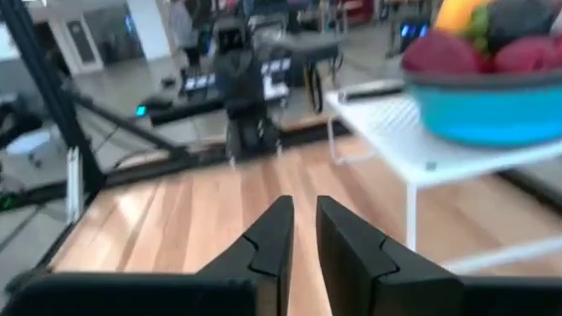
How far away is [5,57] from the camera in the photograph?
10.104ft

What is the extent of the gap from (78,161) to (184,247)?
353 millimetres

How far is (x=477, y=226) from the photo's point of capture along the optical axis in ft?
1.383

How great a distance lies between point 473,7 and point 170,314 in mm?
383

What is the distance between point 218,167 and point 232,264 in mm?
667

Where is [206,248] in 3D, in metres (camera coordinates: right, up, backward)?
(-0.111, -0.133, -0.475)

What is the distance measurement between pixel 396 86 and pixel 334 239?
20.54 inches

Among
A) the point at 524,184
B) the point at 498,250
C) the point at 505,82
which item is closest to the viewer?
the point at 505,82

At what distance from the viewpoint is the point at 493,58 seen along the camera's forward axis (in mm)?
290

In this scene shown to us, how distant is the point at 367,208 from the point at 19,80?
3.793 metres

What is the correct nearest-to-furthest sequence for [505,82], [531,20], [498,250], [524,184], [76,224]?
[505,82]
[531,20]
[498,250]
[524,184]
[76,224]

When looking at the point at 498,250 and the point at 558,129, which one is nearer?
the point at 558,129

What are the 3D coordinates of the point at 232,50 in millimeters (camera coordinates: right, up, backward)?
(-79, 176, -525)

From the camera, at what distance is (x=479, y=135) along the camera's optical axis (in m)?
0.307

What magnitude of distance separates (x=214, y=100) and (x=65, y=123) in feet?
1.573

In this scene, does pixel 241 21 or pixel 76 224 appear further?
pixel 76 224

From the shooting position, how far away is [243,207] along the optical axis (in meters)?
0.555

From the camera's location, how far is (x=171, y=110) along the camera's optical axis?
1003 millimetres

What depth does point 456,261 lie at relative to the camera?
377mm

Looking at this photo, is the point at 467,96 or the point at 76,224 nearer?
the point at 467,96

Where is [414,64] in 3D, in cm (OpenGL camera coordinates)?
(13.0, 9.2, -31.6)

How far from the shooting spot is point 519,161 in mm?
307

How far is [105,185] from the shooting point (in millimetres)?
712
